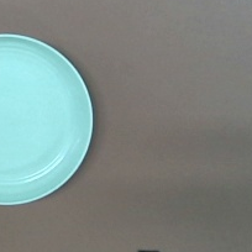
Q1. Camera distance of the surface at (35, 245) in mm? Just the number.
A1. 597

Q2. Camera distance of the green plate located at (5, 119) in mm? Just the number.
A2. 552

Q3. Camera distance of the surface at (109, 67) in mm? Just the number.
A3. 565

Q4. Camera distance of the surface at (21, 245) in mm? Just the number.
A4. 594

Q5. Camera distance of the surface at (131, 78) in mm? Just the number.
A5. 572

Q6. Camera distance of the surface at (151, 47) in mm? Just the number.
A6. 569

